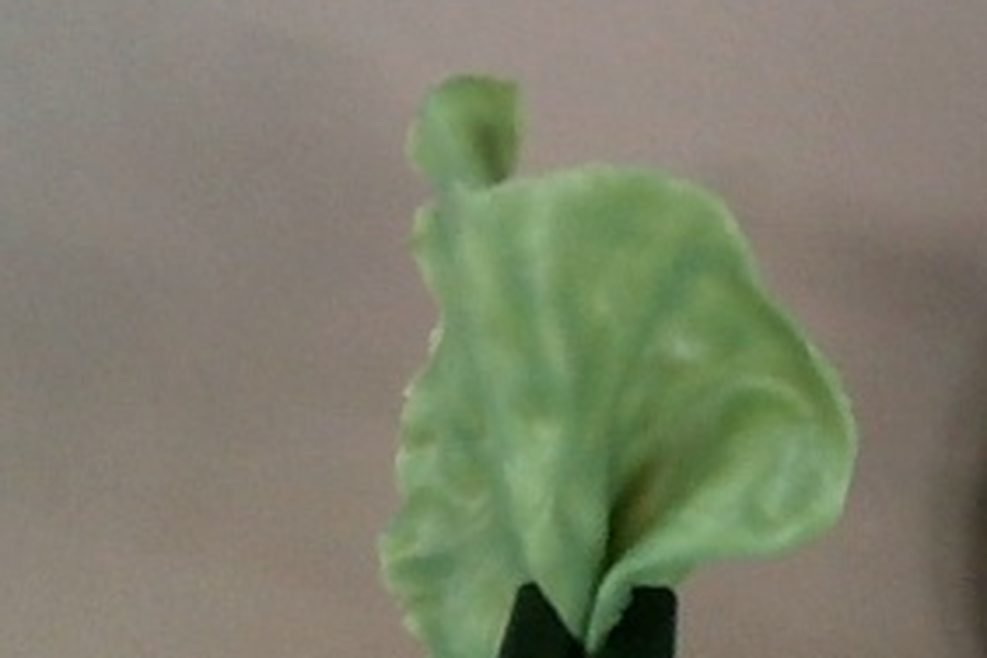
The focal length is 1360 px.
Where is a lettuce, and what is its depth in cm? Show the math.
Location: (624, 421)
Opposite edges: (411, 390), (850, 421)
Size in pixels = sqrt((850 - 411)^2 + (421 - 390)^2) = 440 px
True size ≈ 5.2 cm
Depth = focal length * true size / size in pixels = 1360 * 5.2 / 440 = 16.1 cm
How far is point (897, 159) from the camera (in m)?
0.295
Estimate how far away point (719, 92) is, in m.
0.294
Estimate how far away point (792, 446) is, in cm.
15.3
